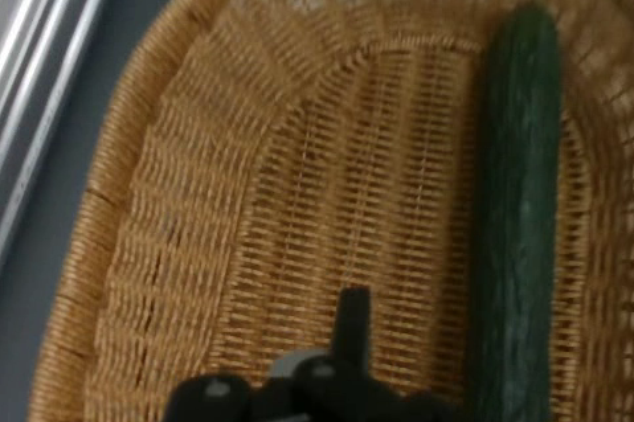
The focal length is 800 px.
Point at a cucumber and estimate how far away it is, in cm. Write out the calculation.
Location: (516, 236)
Endpoints: (472, 218), (556, 221)
Size in the image = √((556 − 472)² + (221 − 218)²) = 84 px
True size ≈ 3.6 cm
Distance from the camera = focal length × true size / size in the image = 800 × 3.6 / 84 = 34.3 cm
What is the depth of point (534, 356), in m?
0.320
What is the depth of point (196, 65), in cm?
38.7
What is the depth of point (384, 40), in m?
0.415
